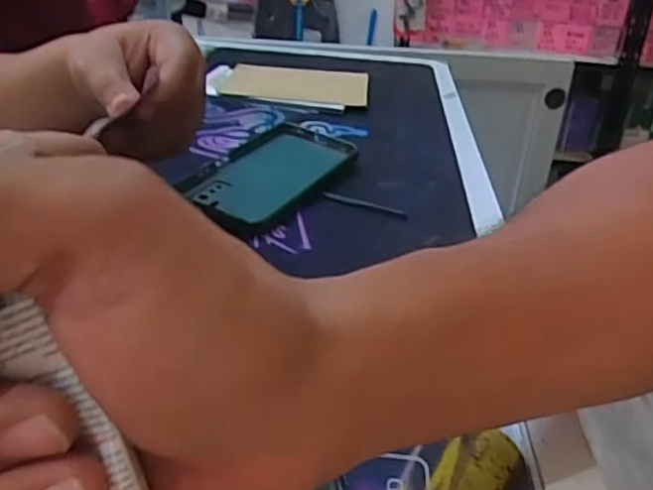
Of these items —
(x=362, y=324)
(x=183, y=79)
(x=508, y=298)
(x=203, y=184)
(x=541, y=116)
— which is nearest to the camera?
(x=362, y=324)

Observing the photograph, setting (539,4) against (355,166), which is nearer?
(355,166)

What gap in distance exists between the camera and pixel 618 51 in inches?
88.85

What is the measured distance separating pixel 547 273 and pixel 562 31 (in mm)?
2169

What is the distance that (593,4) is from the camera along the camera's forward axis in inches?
83.95

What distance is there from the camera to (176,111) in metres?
0.37

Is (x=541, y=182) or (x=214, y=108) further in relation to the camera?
(x=541, y=182)

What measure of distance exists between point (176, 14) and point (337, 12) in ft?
2.53

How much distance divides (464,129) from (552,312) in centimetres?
50.6

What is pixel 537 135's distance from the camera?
1061mm

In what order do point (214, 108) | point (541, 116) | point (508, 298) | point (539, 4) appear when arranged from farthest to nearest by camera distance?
point (539, 4) > point (541, 116) > point (214, 108) > point (508, 298)

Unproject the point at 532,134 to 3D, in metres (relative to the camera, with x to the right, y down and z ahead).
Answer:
(0.327, -0.176, 1.060)

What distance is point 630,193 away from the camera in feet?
0.87

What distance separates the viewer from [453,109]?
742 millimetres

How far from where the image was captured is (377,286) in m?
0.18

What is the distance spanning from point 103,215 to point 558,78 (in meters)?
1.00

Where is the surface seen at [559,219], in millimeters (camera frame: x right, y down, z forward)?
(88, -10, 251)

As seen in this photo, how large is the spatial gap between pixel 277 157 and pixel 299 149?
26 mm

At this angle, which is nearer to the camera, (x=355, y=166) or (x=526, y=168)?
(x=355, y=166)

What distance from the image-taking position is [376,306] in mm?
172

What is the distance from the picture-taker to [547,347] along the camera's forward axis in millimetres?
217

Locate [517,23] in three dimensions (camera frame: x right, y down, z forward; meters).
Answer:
(0.593, -0.688, 2.069)

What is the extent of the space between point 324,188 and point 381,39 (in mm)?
2051
